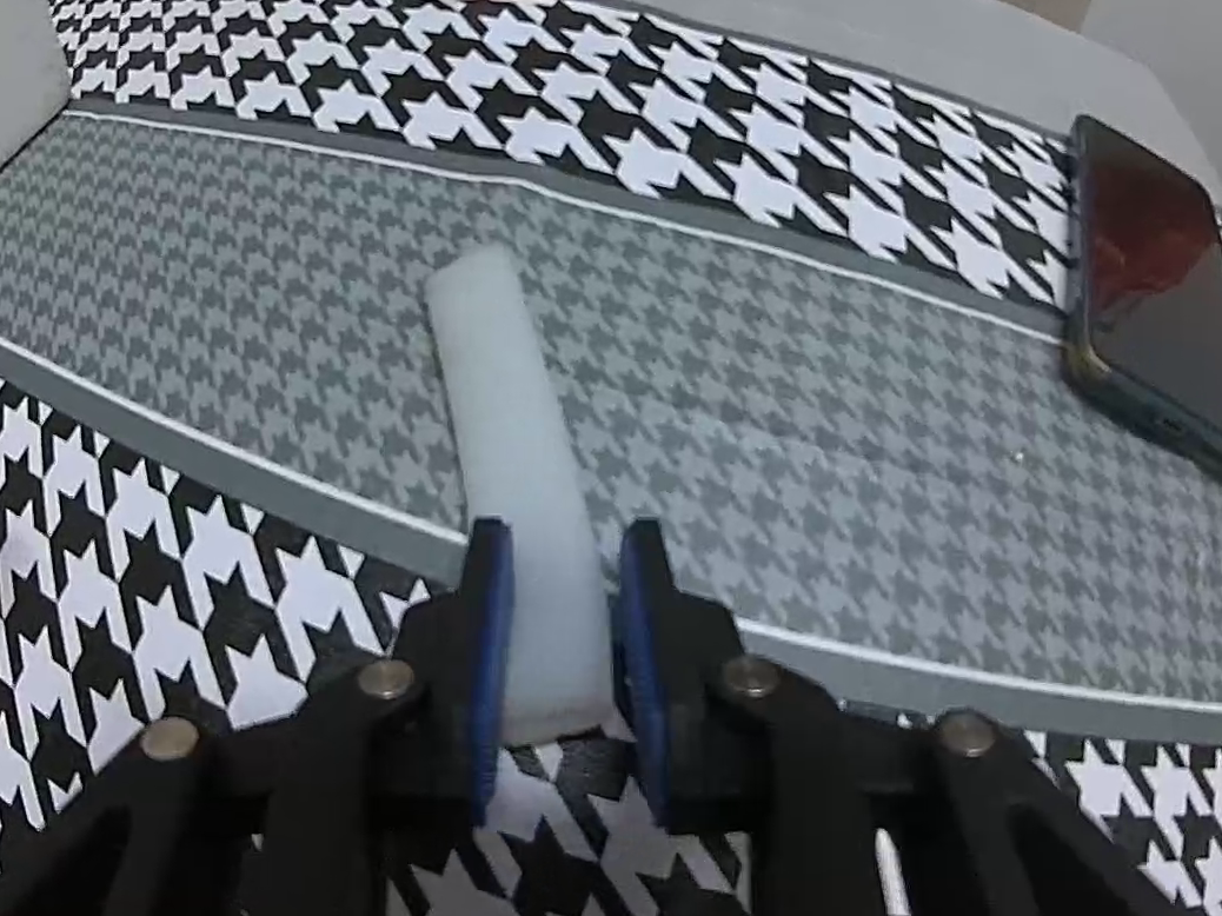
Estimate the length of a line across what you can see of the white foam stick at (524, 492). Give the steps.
Real size ≈ 2.2 cm
Edges: (466, 503), (579, 483)
Size in pixels = √((579 − 466)² + (503 − 483)²) = 115 px
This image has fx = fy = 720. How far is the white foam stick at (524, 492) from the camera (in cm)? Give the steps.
Depth = focal length × real size / size in pixels = 720 × 2.2 / 115 = 13.8 cm
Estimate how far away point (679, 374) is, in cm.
16.6
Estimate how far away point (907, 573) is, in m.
0.135
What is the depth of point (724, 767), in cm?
7.0
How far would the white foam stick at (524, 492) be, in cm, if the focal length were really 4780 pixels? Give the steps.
Depth = focal length × real size / size in pixels = 4780 × 2.2 / 115 = 91.4 cm
